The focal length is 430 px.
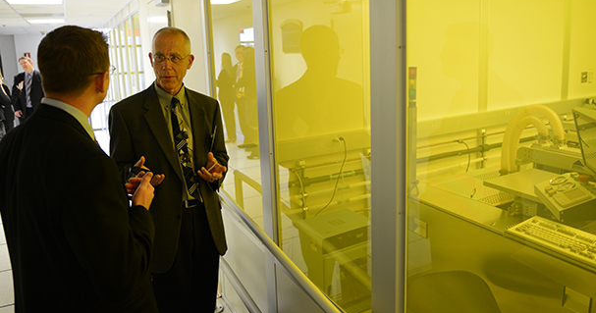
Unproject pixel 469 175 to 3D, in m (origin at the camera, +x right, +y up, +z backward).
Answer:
(0.52, -0.06, -1.31)

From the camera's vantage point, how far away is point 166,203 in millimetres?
2061

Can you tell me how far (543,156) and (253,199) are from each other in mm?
1757

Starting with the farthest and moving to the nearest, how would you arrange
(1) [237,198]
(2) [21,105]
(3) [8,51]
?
(3) [8,51] > (2) [21,105] > (1) [237,198]

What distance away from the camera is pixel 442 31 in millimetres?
1226

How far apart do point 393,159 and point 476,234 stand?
34 centimetres

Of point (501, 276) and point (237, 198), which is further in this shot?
point (237, 198)

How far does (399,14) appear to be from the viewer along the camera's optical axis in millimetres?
1181

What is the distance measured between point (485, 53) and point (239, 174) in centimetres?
192

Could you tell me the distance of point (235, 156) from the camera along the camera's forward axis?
295cm

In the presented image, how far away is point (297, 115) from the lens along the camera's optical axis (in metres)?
1.98

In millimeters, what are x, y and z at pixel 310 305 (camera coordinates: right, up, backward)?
(58, -678, -1968)

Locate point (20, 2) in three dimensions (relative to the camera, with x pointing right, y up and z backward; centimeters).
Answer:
(-481, 267, -748)

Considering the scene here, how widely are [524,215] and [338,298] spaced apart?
0.87m

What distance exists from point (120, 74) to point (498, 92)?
10684 mm

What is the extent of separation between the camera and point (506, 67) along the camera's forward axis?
4.23 ft

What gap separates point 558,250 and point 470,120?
0.43 m

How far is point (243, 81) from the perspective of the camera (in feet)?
8.64

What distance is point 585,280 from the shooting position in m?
1.13

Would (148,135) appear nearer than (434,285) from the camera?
No

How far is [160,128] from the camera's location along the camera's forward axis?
208 centimetres

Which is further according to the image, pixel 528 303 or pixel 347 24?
pixel 347 24

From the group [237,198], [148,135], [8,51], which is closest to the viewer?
[148,135]
